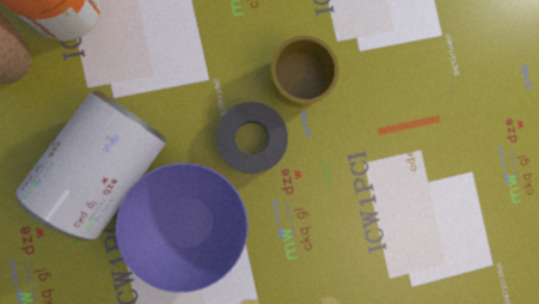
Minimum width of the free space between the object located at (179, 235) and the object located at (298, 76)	9.0 cm
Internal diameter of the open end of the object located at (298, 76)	5.5 cm
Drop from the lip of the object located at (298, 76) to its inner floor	3.6 cm
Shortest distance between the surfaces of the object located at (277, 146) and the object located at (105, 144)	4.5 cm
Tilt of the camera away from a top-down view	6°
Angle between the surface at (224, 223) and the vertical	43°
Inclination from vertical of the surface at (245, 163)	90°
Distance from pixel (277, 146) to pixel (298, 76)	7.4 cm
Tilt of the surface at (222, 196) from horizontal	53°
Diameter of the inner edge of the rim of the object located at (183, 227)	10.7 cm
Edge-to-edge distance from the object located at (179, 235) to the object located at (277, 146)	2.1 cm
